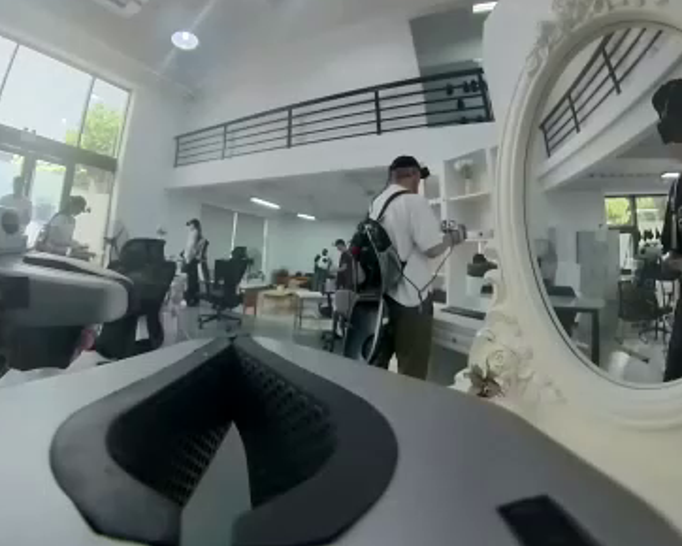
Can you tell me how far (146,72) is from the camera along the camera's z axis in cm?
403.2

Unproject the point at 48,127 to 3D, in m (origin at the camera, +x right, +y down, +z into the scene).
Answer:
(-4.954, -2.261, 2.729)

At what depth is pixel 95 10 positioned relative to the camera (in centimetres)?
215.4

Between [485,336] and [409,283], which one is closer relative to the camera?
[485,336]

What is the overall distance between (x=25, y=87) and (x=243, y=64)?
4398 mm

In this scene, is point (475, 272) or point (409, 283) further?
point (475, 272)

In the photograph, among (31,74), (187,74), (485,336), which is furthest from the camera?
(187,74)

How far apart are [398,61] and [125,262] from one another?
4.844m

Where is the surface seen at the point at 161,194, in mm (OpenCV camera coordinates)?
(-3763, -1528, 5047)

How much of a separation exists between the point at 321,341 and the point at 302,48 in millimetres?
5157

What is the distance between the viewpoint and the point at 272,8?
10.927 ft

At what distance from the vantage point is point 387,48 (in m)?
3.976

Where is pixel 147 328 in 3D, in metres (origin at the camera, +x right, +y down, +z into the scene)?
(-1.291, 0.464, 1.727)

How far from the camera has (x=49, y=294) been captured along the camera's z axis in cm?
11.2

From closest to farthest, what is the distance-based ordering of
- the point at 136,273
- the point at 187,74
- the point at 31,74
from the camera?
1. the point at 136,273
2. the point at 31,74
3. the point at 187,74

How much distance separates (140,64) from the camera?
3.777 meters

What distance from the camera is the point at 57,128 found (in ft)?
9.503

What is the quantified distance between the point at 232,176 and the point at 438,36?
454.0cm

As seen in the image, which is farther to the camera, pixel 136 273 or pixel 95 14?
pixel 95 14

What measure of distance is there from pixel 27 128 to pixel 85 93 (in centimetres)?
139.9

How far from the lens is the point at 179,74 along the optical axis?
438.5 cm

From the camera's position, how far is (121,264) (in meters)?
1.463

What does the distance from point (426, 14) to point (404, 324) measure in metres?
5.295
